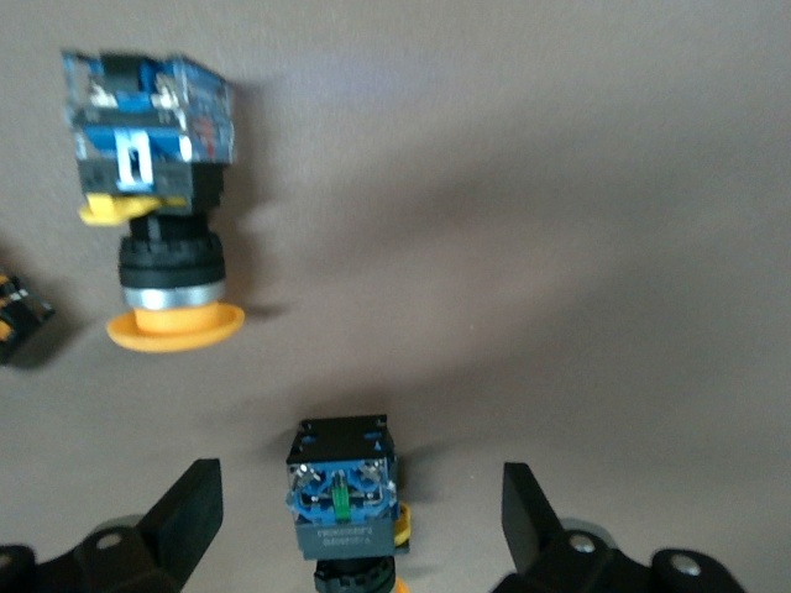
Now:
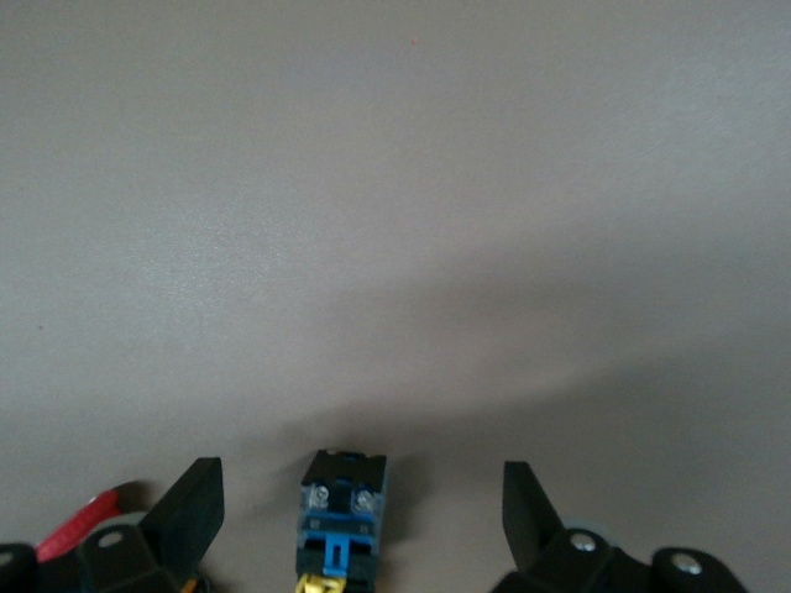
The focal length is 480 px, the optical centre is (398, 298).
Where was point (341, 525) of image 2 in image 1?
[134, 122]
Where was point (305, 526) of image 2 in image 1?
[80, 124]
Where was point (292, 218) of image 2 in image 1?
out of view
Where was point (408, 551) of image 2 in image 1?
[275, 222]
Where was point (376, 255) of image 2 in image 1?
out of view
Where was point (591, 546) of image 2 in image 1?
on the gripper
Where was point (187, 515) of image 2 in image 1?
on the gripper
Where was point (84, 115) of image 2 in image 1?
out of view
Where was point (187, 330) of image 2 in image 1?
out of view
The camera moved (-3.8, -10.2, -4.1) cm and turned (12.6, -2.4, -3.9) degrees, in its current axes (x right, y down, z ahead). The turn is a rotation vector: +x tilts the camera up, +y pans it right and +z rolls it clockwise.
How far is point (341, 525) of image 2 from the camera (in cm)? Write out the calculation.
Match in image 1: (134, 122)
Lens distortion: small
Without the rotation = (134, 122) rotated by (-12.6, 2.4, 3.9) degrees = (181, 222)
Shift in y = 222 − 525 = -303 px
Pixels from centre = 222 − 298 = -76 px
Depth = (focal length × move down − pixels from centre × move ahead) ÷ shift = (480 × (-10.2) − (-76) × (-4.1)) ÷ (-303) = (-4896 − 311.6) ÷ (-303) = -5207.6 ÷ (-303) = 17.2 cm
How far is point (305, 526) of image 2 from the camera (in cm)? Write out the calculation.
Match in image 1: (80, 124)
Lens distortion: small
Without the rotation = (80, 124) rotated by (-12.6, 2.4, 3.9) degrees = (133, 221)
Shift in y = 221 − 526 = -305 px
Pixels from centre = 221 − 298 = -77 px
Depth = (focal length × move down − pixels from centre × move ahead) ÷ shift = (480 × (-10.2) − (-77) × (-4.1)) ÷ (-305) = (-4896 − 315.7) ÷ (-305) = -5211.7 ÷ (-305) = 17.1 cm
